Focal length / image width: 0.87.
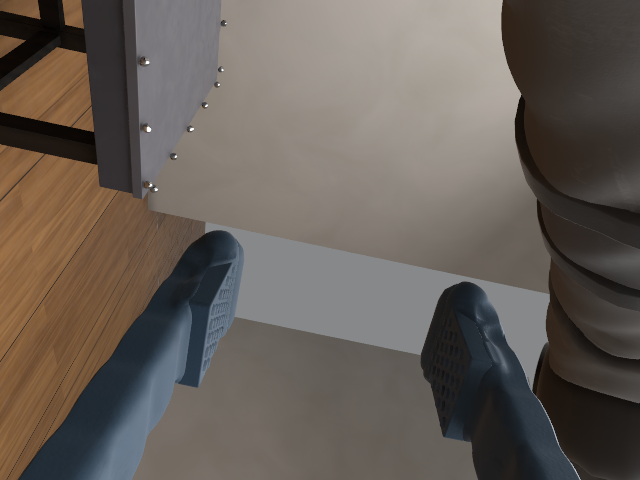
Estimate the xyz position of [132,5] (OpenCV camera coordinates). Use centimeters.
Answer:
(-27.7, -34.6, 82.3)

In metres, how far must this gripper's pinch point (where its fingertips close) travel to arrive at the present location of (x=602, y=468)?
0.223

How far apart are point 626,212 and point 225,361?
3780mm

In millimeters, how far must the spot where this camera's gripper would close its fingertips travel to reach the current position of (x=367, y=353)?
3944

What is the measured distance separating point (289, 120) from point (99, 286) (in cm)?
116.4

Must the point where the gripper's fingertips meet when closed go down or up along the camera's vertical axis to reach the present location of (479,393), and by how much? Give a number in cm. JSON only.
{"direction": "down", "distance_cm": 1.8}

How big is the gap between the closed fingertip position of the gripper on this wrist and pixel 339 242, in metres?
2.878

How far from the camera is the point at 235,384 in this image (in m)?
3.638

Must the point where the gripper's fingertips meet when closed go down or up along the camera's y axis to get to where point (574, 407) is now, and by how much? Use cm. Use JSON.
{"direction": "down", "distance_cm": 7.1}

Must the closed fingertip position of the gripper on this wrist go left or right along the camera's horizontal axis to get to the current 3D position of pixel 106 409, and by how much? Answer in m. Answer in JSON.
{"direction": "left", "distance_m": 0.043}

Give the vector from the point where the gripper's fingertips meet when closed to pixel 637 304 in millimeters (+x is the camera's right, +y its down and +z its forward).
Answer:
(98, 0, 5)

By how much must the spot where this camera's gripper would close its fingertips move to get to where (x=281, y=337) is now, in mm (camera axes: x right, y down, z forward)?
(-281, 678, 3821)

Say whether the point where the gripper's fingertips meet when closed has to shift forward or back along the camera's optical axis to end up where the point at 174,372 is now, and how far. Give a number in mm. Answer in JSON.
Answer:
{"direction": "back", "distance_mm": 45}

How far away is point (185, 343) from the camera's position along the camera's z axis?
0.138 meters

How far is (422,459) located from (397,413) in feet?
1.094

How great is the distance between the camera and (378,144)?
2.642 m

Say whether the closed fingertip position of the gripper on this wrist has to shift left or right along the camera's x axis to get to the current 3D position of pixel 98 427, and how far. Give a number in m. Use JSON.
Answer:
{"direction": "left", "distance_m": 0.043}

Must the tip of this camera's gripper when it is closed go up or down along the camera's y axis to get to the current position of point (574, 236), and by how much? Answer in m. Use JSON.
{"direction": "up", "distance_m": 0.022}

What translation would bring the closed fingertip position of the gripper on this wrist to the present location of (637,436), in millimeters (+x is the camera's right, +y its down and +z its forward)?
(158, 80, 110)

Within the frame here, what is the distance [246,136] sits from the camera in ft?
8.846
